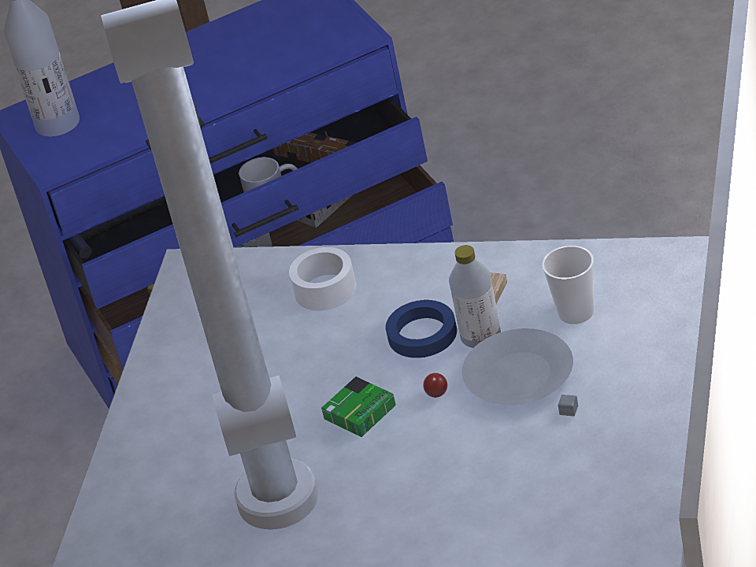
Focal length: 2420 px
Query: How far does the camera sit from the ball at x=435, y=385 (m)? Reply in plain English.
Result: Estimated at 3.67 m.
Query: Can you tell how far the cup at x=571, y=282 is from the camera (m)? Reply in plain English.
Result: Depth: 3.70 m.
Query: From the camera, how far is the plate at x=517, y=366 (m)? Reply in plain English.
Result: The depth is 3.71 m.
Query: Depth estimate for pixel x=366, y=424, please. Use m. Reply in plain English.
Result: Around 3.66 m.
Query: Along the viewing direction, how far away is pixel x=105, y=526 (m)? Reply in plain English.
Result: I'd estimate 3.61 m.
Query: Which has the lower depth value, pixel x=548, y=253 or pixel x=691, y=439? Reply in plain English.
Result: That would be pixel x=691, y=439.
Query: Estimate the true distance between the cup at x=571, y=282 and pixel x=366, y=424. Use m. Reply in plain English.
Result: Roughly 0.38 m.
Query: How far into the scene is pixel x=357, y=378, counting from the camera (m)? Reply in plain English.
Result: I'd estimate 3.72 m.
